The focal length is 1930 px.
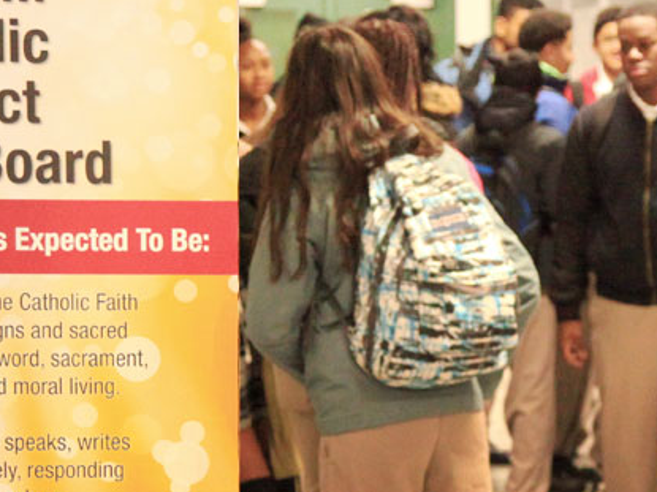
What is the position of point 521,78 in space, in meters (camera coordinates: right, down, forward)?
(0.62, -0.54, 6.21)

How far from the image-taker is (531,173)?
621 centimetres

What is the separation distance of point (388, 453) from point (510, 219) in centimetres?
260

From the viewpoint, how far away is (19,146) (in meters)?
2.51

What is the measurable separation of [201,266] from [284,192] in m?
1.28

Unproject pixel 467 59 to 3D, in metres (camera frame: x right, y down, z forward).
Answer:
(0.64, -0.86, 8.86)

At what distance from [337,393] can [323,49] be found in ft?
2.21

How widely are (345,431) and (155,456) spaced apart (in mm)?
1188

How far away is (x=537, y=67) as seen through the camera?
6208 mm

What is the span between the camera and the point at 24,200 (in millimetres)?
2512

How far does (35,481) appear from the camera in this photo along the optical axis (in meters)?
2.58

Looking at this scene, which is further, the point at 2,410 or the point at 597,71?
the point at 597,71

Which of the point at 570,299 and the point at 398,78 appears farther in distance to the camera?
the point at 570,299

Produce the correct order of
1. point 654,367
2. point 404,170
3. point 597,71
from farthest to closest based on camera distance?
point 597,71 → point 654,367 → point 404,170

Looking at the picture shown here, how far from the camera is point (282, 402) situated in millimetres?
4174

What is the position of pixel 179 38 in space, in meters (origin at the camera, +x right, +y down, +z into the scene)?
(-0.19, -0.26, 2.48)

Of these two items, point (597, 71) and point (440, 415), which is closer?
point (440, 415)

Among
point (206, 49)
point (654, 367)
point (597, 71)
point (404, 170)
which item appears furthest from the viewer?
point (597, 71)

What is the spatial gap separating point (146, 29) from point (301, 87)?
54.3 inches

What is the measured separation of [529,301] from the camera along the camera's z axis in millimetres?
3762

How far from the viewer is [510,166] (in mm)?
6278

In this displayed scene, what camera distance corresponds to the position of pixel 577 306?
548 cm

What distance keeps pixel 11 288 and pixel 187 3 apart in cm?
43
